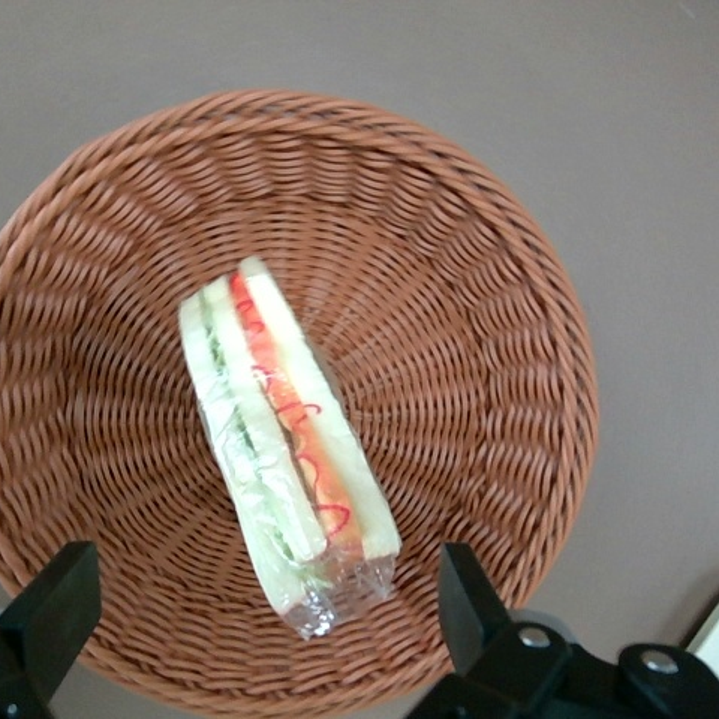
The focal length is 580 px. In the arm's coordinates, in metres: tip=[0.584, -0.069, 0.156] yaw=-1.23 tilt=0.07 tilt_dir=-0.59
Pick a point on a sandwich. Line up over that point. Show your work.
Sandwich: at (285, 451)
Where the gripper would land: (275, 500)
Gap right in the image: about 0.004 m
Gap up in the image: about 0.014 m
Image right, in the arm's axes = (cos(yaw), sin(yaw)) = (cos(-1.23), sin(-1.23)) = (0.334, -0.942)
Image up, in the arm's axes = (-sin(yaw), cos(yaw)) = (0.942, 0.334)
Move = gap right * image right + gap up * image up = 0.004 * (0.334, -0.942) + 0.014 * (0.942, 0.334) = (0.015, 0.001) m
New position = tip + move = (0.584, -0.069) + (0.015, 0.001) = (0.599, -0.068) m
Distance to move = sqrt(0.015^2 + 0.001^2) = 0.015 m
Lined up before moving (within 0.02 m)? 0.015 < 0.02, so yes
